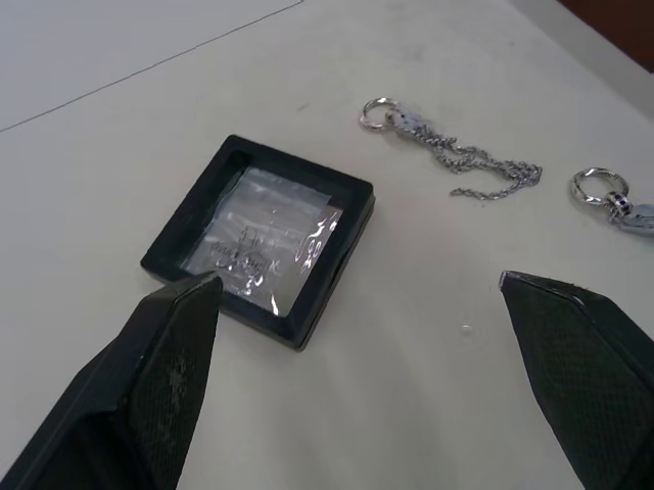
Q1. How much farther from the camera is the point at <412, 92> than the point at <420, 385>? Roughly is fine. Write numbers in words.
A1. six centimetres

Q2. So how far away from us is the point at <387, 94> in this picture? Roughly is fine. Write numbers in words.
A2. twenty centimetres

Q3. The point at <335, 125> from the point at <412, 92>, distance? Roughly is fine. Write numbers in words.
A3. four centimetres

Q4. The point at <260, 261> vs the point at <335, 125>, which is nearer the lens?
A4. the point at <260, 261>

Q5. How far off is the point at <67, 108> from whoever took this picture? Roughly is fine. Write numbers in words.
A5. twenty-two centimetres

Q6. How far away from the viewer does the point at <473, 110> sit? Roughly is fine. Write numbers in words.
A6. nineteen centimetres

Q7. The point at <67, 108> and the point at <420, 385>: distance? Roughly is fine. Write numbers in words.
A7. twenty-three centimetres

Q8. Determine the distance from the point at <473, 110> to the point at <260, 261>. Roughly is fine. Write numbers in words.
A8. twelve centimetres

